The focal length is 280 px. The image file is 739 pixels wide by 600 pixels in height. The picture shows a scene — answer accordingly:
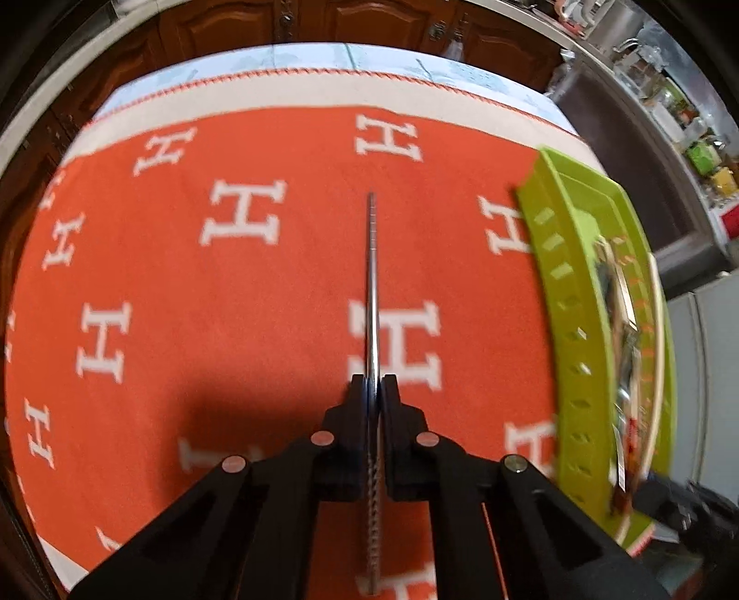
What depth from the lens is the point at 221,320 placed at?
129 millimetres

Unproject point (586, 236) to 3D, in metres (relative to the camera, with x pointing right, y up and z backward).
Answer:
(0.192, 0.068, -0.189)

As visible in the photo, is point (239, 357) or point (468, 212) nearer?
point (239, 357)

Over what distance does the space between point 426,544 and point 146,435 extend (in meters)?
0.160

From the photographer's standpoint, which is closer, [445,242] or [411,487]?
[411,487]

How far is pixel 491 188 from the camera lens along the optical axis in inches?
7.13

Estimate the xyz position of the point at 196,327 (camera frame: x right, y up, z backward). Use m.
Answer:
(-0.088, -0.007, -0.126)

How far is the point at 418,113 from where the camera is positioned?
195mm

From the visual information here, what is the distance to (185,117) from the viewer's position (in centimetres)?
16.3

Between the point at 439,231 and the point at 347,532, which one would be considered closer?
the point at 347,532

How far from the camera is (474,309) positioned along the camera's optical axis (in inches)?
5.97

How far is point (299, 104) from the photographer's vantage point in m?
0.178

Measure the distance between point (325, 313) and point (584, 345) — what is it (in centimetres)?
14.5

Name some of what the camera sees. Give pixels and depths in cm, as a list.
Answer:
- tray [568, 304]: 14.1 cm
- thin metal chopstick [372, 276]: 14.6 cm

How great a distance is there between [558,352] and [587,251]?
6.6cm

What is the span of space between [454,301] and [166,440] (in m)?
0.172

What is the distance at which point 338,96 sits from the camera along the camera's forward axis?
18.7cm

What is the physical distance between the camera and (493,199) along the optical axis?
7.02 inches
